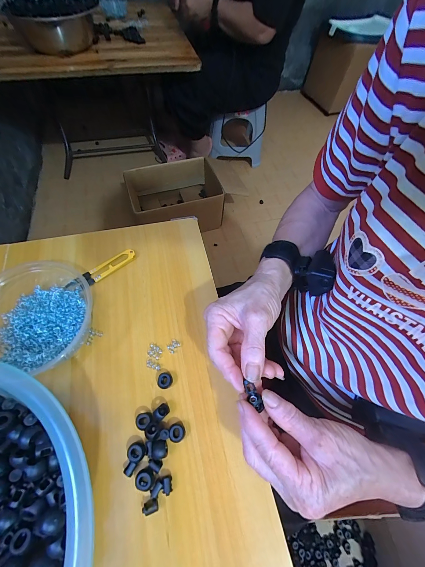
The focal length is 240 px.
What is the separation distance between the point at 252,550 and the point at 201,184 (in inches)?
45.77

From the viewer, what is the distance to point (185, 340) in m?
0.310

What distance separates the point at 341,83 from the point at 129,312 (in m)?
1.966

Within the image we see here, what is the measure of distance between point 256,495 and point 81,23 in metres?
1.197

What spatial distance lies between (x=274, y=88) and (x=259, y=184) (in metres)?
0.395

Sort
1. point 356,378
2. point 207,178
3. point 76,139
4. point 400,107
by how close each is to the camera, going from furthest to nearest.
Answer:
point 76,139, point 207,178, point 356,378, point 400,107

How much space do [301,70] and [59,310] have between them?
89.20 inches

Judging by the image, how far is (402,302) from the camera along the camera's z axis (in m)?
0.194

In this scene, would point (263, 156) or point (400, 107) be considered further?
point (263, 156)

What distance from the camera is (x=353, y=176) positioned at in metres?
0.243

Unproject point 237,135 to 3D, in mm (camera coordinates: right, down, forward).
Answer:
(152, -895, 1443)

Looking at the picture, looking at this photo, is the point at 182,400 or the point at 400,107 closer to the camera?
the point at 400,107

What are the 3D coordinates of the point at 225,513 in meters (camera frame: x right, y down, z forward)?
(0.013, 0.221, 0.230)

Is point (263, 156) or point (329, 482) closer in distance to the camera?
point (329, 482)

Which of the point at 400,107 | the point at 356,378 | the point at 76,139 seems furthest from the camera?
the point at 76,139

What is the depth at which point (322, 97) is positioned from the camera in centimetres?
153.8

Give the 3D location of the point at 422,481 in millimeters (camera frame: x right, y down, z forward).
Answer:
(168, 158, 191)

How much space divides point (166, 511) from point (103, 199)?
4.082 feet

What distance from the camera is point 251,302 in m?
0.241

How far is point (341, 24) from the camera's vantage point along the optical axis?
54.77 inches

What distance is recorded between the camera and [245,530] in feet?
0.738

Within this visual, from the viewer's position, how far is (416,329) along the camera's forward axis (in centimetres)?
20.3

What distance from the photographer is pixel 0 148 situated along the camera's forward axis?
37.65 inches
